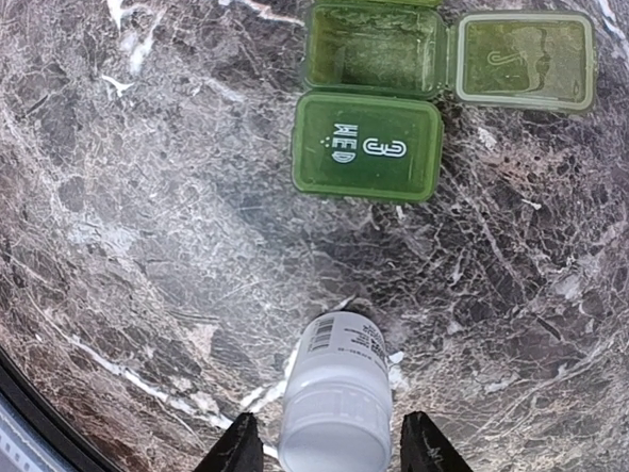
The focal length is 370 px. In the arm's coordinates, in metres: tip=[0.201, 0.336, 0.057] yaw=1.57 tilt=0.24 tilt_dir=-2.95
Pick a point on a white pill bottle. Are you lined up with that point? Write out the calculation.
White pill bottle: at (334, 440)
Where the gripper would land: (331, 430)
Gap right in the picture ≈ 0.001 m
Gap up in the picture ≈ 0.009 m, after correcting for the viewing angle (in raw pixels, the point is below the landing spot)
Picture right, in the arm's axes = (cos(yaw), sin(yaw)) = (cos(1.57), sin(1.57)) = (0.001, 1.000)
Picture up, in the arm's axes = (-sin(yaw), cos(yaw)) = (-1.000, 0.001)
Move = gap right × picture right + gap up × picture up = 0.001 × (0.001, 1.000) + 0.009 × (-1.000, 0.001) = (-0.009, 0.001) m
New position = tip + move = (0.201, 0.336) + (-0.009, 0.001) = (0.192, 0.337) m
Length of the move = √((-0.009)² + 0.001²) = 0.009 m
Lined up (within 0.02 m)? 0.009 < 0.02, so yes
